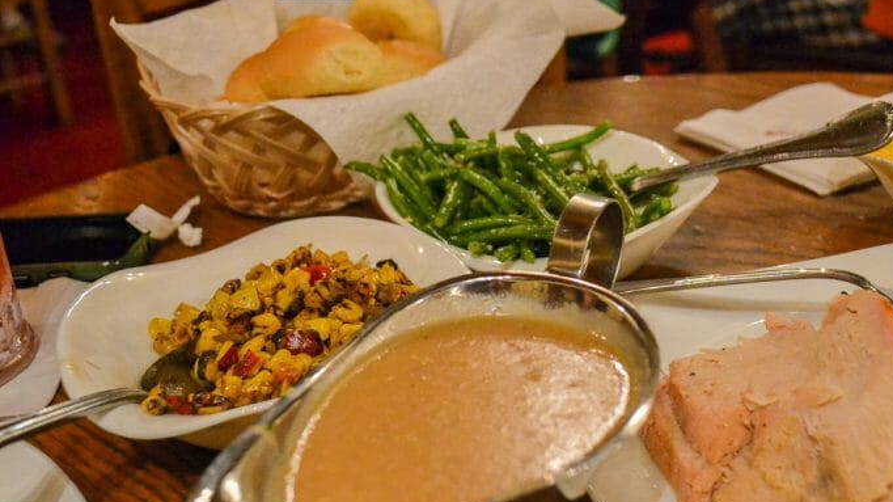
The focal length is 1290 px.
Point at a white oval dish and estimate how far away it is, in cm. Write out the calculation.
Location: (194, 279)
Edges: (60, 378), (418, 232)
Size in the image = √((418 − 60)² + (378 − 232)²) = 387 px
Physical size ≈ 18.2 cm
Distance = focal length × physical size / size in the image = 1290 × 18.2 / 387 = 60.7 cm
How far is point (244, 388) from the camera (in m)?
0.536
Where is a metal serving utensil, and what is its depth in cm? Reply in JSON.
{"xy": [801, 146], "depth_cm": 69.2}
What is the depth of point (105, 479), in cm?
56.0
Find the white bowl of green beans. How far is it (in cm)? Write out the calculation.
Location: (527, 190)
Edges: (348, 167), (710, 190)
Size in the image = √((710 − 348)² + (190 − 167)²) = 363 px
Physical size ≈ 20.3 cm
Distance = focal length × physical size / size in the image = 1290 × 20.3 / 363 = 72.1 cm
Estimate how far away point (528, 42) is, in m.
0.834
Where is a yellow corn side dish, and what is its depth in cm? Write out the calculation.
Location: (270, 327)
Edges: (142, 403), (396, 264)
Size in the image = √((396 − 142)² + (403 − 264)²) = 290 px
Physical size ≈ 13.1 cm
Distance = focal length × physical size / size in the image = 1290 × 13.1 / 290 = 58.3 cm
